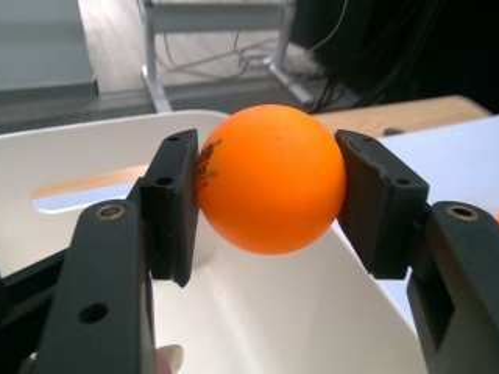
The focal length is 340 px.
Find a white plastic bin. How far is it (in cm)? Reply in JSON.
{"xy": [292, 314], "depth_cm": 21.1}
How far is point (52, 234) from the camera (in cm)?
22.8
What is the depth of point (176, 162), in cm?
9.1
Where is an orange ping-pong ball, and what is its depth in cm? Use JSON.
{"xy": [270, 169], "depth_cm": 9.1}
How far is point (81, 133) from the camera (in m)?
0.192
